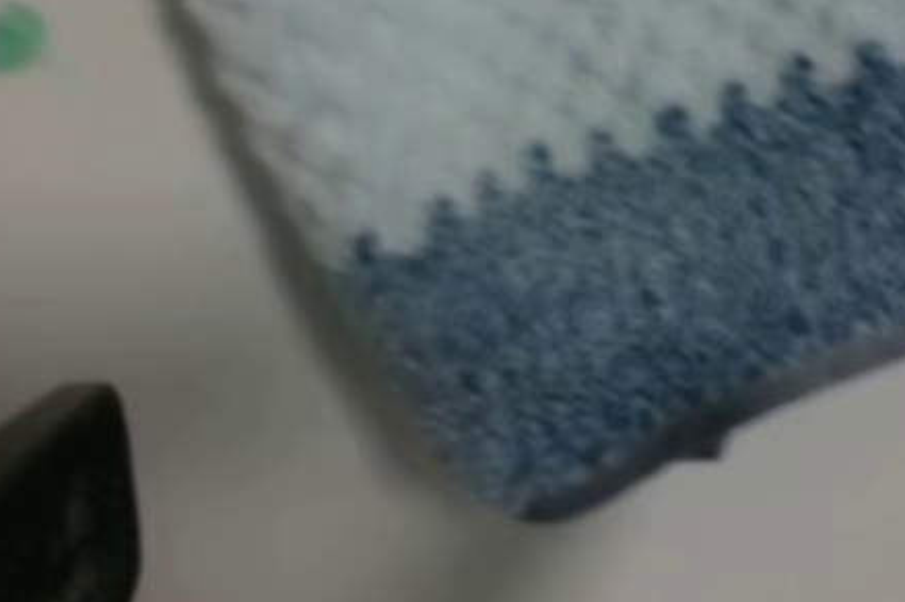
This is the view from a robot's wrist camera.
gap fingertips the towel at x=704, y=25 (inches): 2.2
